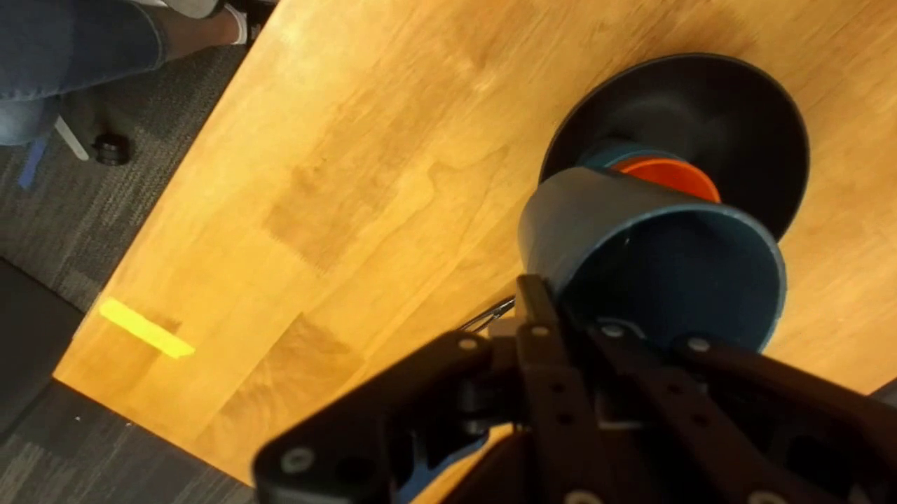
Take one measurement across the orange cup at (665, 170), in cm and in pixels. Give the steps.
Actual span ~ 5.0 cm
Edges: (628, 159), (715, 187)
Apparent span = sqrt((715 - 628)**2 + (187 - 159)**2) = 91 px
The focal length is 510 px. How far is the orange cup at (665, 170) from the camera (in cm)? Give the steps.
Depth = focal length * actual span / apparent span = 510 * 5.0 / 91 = 28.0 cm
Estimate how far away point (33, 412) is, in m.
1.558
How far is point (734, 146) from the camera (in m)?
0.365
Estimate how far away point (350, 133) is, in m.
0.392
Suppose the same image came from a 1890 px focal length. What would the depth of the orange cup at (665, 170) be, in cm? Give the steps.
Depth = focal length * actual span / apparent span = 1890 * 5.0 / 91 = 103.8 cm
